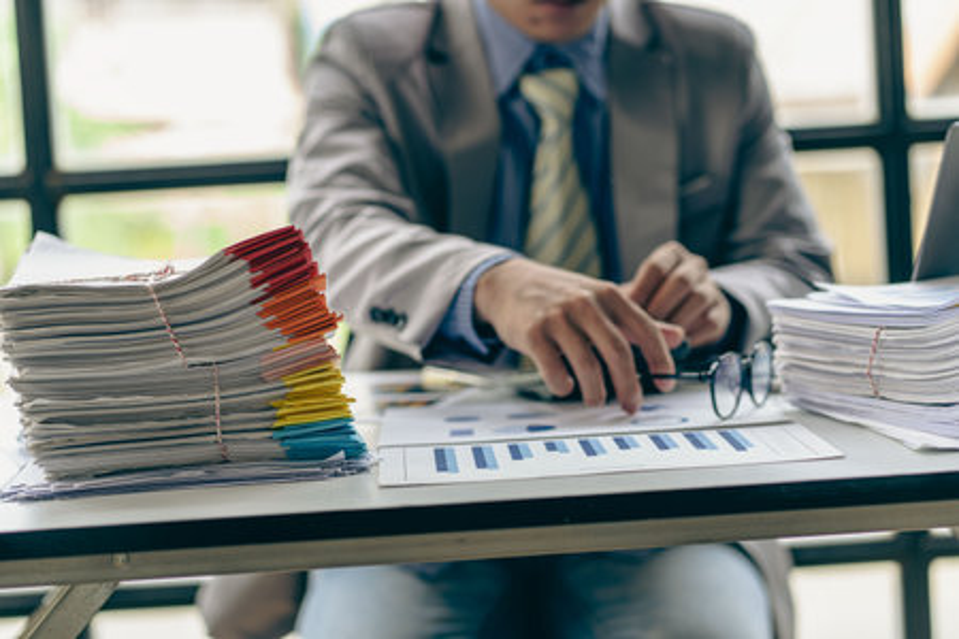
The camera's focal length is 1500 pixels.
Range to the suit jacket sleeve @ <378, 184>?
1.69 m.
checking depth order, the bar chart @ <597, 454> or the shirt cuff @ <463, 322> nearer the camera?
The bar chart.
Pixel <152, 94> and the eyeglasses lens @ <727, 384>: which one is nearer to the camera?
The eyeglasses lens @ <727, 384>.
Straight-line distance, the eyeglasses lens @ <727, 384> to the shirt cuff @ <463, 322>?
0.27 m.
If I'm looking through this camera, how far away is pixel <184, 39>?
2.12 m.
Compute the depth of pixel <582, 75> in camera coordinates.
1.76 m.
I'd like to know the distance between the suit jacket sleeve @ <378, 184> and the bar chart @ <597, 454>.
0.63 m.
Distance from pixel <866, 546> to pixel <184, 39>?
1.20 m.
